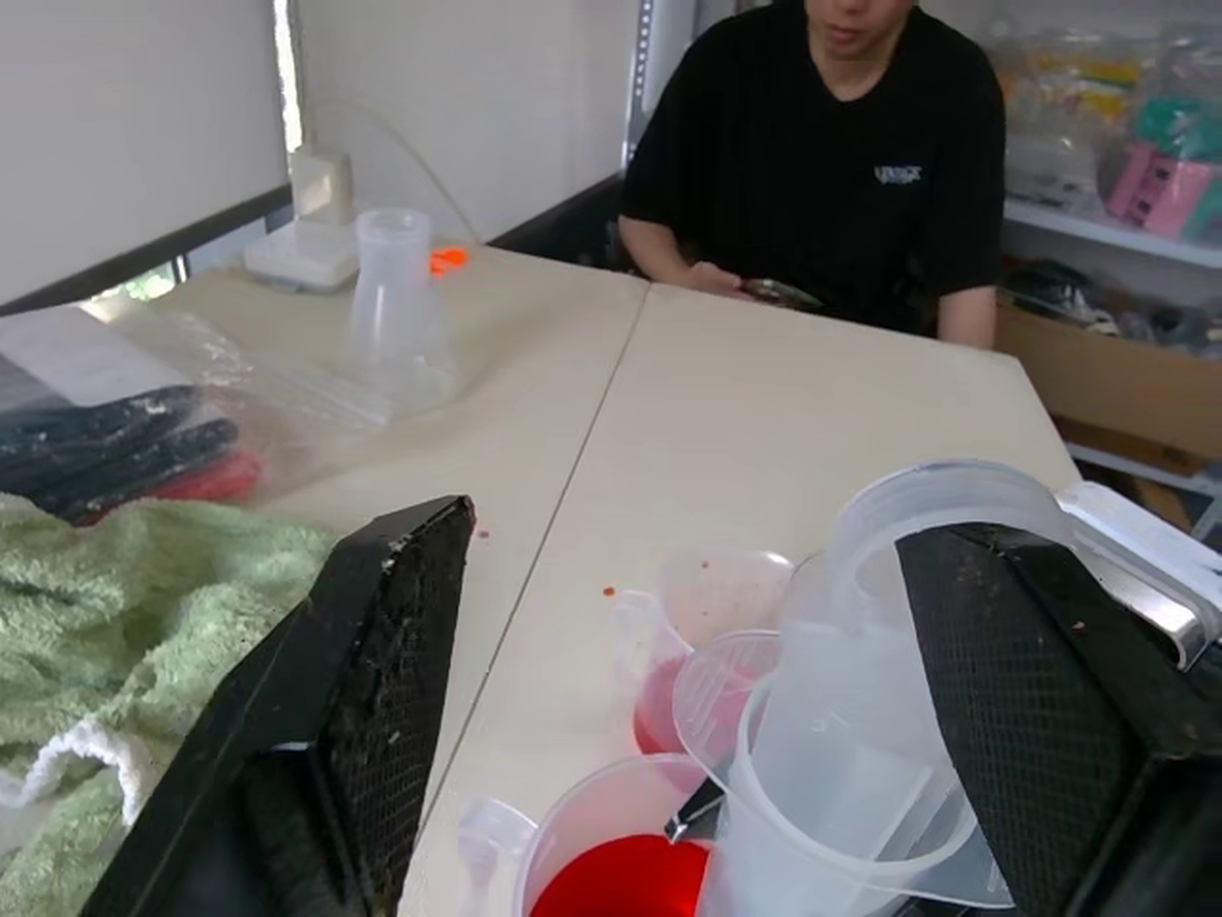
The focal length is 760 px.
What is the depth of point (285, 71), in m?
1.001
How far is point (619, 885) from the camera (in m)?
0.246
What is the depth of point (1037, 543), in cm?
7.9
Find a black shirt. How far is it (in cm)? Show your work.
Pixel: (816, 191)
Edge pixels: (671, 82), (1000, 209)
Apparent size = √((1000 − 671)² + (209 − 82)²) = 353 px
Real size ≈ 44.2 cm
Depth = focal length × real size ÷ apparent size = 760 × 44.2 ÷ 353 = 95.2 cm
